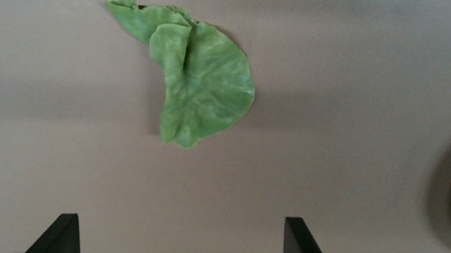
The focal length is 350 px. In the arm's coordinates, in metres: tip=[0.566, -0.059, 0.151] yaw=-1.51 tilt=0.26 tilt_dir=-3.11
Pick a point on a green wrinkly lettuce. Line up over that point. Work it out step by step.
Green wrinkly lettuce: at (210, 87)
Going straight down, the gripper lands at: (192, 115)
Offset right in the image ≈ 0.016 m
Offset up in the image ≈ 0.025 m
Image right, in the arm's axes = (cos(yaw), sin(yaw)) = (cos(-1.51), sin(-1.51)) = (0.061, -0.998)
Image up, in the arm's axes = (-sin(yaw), cos(yaw)) = (0.998, 0.061)
Move = offset right × image right + offset up × image up = 0.016 × (0.061, -0.998) + 0.025 × (0.998, 0.061) = (0.026, -0.014) m
Target = tip + move = (0.566, -0.059) + (0.026, -0.014) = (0.592, -0.073) m
Distance to move = √(0.026² + (-0.014)²) = 0.030 m
Lined up to begin with (within 0.02 m)? 0.030 ≥ 0.02, so no
